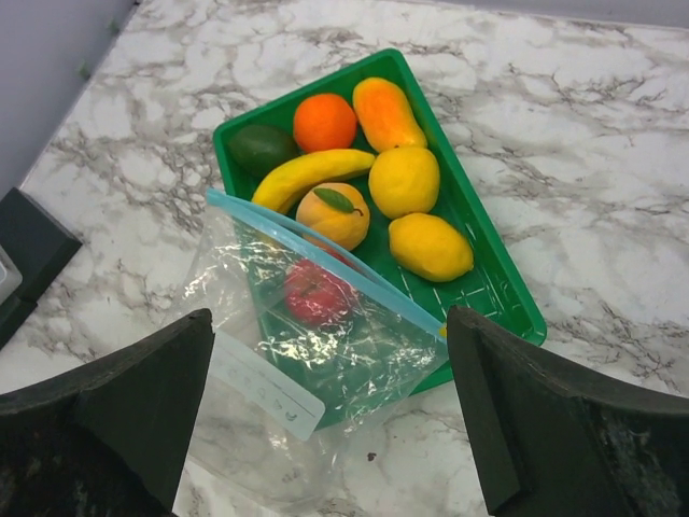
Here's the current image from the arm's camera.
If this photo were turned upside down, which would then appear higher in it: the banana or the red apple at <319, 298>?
the red apple
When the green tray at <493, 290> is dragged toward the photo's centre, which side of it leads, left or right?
left
